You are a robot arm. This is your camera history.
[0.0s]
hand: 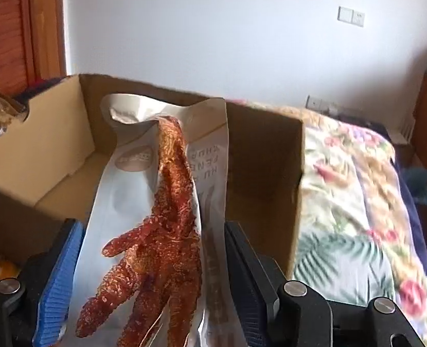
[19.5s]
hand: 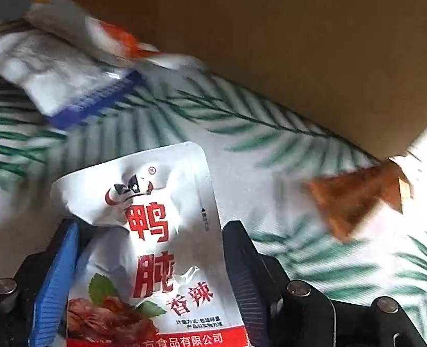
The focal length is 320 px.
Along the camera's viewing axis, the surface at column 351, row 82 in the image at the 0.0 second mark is 1.8 metres out.
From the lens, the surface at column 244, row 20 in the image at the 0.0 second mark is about 1.7 metres away.
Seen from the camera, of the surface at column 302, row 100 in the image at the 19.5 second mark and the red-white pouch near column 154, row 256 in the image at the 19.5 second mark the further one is the surface at column 302, row 100 in the image at the 19.5 second mark.
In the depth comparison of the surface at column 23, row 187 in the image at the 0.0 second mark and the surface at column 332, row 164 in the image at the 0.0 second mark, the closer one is the surface at column 23, row 187 in the image at the 0.0 second mark.
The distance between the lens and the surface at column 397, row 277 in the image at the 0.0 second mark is 0.7 metres.
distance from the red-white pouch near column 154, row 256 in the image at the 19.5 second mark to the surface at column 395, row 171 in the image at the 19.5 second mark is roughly 0.1 metres
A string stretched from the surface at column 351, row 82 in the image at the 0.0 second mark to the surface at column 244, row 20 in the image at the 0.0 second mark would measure 0.8 metres.
